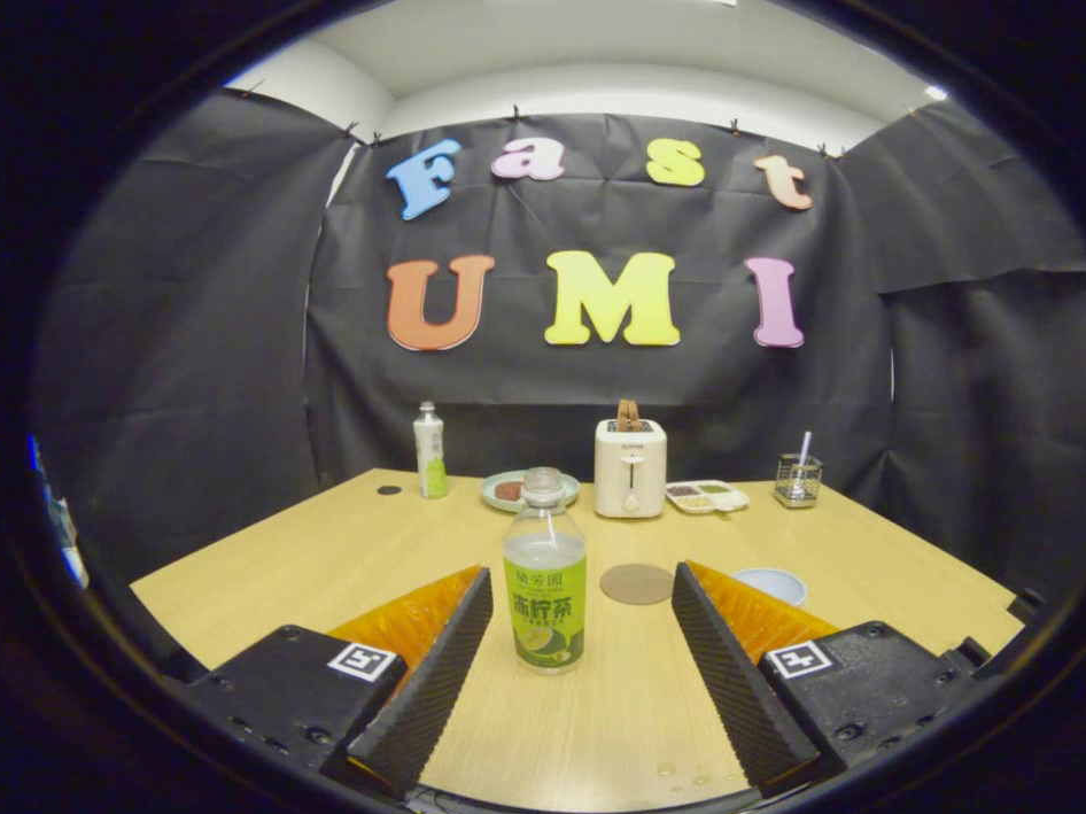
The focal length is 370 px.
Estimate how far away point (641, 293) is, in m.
0.90
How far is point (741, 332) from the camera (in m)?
0.90
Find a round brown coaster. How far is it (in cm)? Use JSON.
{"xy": [634, 583], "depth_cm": 39.9}
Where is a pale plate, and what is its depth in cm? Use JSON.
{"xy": [511, 474], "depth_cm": 77.2}
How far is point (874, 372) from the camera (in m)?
0.91
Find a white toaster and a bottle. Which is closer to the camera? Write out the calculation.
White toaster: pixel (628, 449), depth ~ 59.1 cm
Bottle: pixel (542, 541), depth ~ 22.0 cm
Compare the depths: 22.0 < 59.1
Answer: bottle
